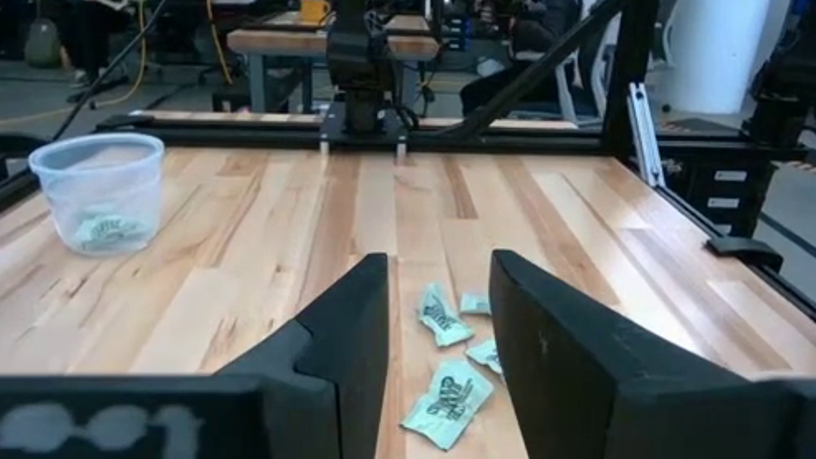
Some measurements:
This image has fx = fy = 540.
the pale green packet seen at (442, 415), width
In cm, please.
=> That'd be about 3.0 centimetres.
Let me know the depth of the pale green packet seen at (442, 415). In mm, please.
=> Close to 311 millimetres.
